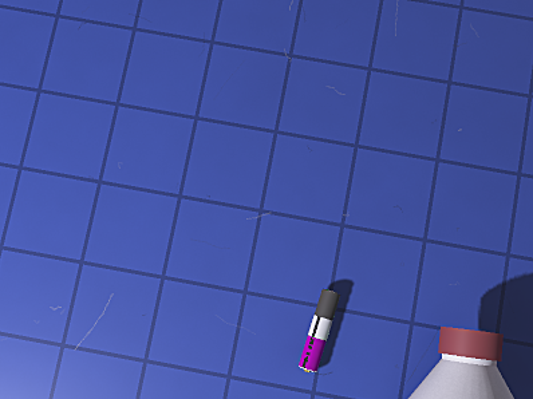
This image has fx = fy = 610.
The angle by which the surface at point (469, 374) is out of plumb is 54 deg.
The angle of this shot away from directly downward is 11 deg.
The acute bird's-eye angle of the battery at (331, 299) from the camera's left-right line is 72 deg.
